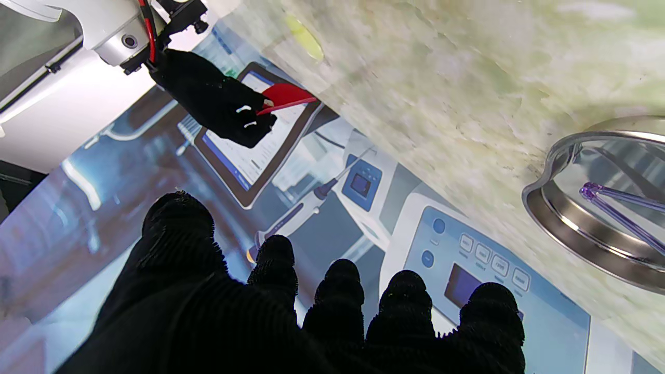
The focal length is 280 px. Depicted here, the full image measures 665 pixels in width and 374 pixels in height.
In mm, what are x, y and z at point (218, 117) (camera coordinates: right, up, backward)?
(-131, 82, -336)

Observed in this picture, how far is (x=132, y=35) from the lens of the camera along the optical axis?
27.2cm

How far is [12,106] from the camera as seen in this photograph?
1.156 m

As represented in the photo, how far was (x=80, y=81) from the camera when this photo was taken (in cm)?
137.2

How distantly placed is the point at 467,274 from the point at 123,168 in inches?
43.95

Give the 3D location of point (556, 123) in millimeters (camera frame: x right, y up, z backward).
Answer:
(157, 43, -195)

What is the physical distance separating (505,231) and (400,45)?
14.12 inches

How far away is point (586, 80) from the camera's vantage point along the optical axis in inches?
6.08

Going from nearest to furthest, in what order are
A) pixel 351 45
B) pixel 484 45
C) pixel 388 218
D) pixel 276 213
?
pixel 484 45 → pixel 351 45 → pixel 388 218 → pixel 276 213

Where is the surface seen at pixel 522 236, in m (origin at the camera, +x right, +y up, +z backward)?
(0.285, -0.074, -0.417)

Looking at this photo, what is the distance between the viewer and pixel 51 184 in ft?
3.485

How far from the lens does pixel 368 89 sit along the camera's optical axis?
0.417m

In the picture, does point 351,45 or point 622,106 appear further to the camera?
point 351,45

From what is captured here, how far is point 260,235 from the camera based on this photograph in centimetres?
74.7

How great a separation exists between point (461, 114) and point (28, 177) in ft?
14.796

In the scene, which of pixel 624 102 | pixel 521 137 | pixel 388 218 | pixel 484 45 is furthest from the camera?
pixel 388 218

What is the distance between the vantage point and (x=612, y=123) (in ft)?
0.492

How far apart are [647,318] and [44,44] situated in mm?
2112

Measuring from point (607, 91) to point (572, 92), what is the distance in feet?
0.059

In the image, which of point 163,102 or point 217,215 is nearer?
point 217,215

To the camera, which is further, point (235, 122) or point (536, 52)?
point (235, 122)

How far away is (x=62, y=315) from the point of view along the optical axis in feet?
2.684

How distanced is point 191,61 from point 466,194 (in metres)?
0.430
